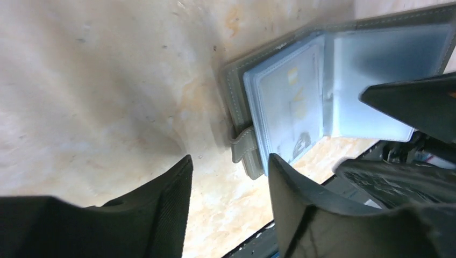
The distance from the fingertips to the wallet @ (295,83) is 6.5 centimetres.
